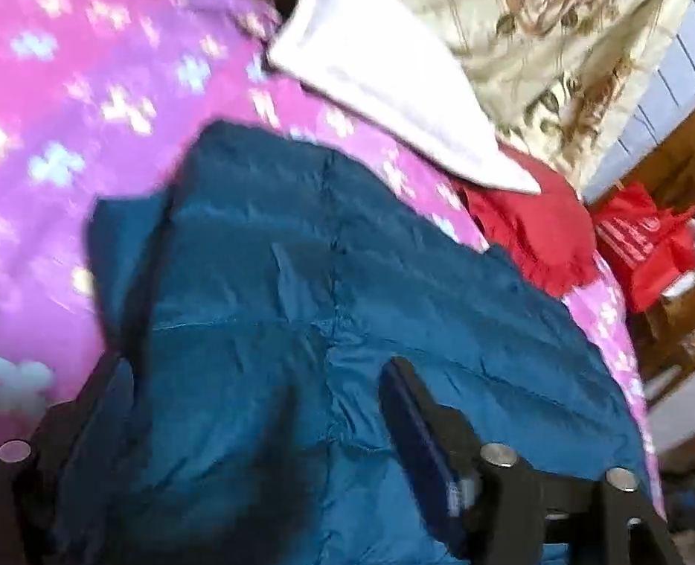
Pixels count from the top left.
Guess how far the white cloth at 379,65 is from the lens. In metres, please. 0.537
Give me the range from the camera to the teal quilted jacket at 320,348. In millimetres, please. 201
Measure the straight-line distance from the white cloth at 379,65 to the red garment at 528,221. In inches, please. 11.7
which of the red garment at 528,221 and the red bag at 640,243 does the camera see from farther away red bag
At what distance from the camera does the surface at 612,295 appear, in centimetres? 83.6
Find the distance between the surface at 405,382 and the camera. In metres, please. 0.104
